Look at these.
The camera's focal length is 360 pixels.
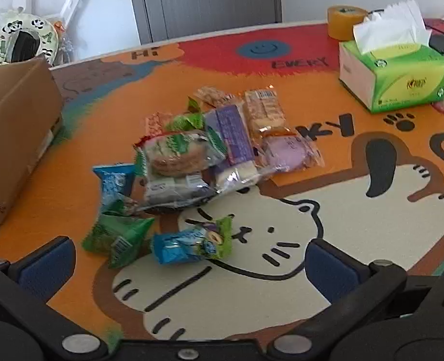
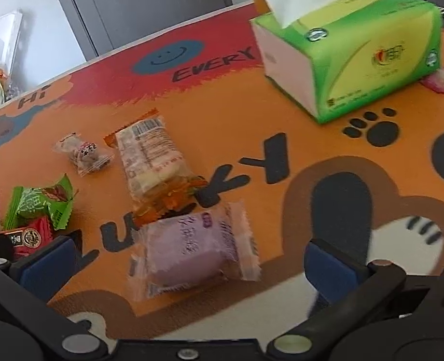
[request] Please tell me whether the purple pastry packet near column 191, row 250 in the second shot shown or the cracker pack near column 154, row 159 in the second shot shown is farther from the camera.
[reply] The cracker pack.
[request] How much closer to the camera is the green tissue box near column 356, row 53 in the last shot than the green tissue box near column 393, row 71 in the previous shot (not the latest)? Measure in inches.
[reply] 6.2 inches.
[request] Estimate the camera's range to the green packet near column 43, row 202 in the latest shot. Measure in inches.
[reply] 8.8 inches.
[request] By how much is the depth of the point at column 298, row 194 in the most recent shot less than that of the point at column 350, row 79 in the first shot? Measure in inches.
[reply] 9.2 inches.
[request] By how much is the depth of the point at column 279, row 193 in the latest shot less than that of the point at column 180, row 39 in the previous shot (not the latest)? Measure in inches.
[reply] 18.4 inches.
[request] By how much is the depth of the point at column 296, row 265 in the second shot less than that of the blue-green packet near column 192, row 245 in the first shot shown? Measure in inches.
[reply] 3.8 inches.
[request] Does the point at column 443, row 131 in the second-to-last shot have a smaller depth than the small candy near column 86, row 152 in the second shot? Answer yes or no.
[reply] No.
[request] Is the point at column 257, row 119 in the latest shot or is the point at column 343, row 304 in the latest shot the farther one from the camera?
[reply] The point at column 257, row 119 in the latest shot.
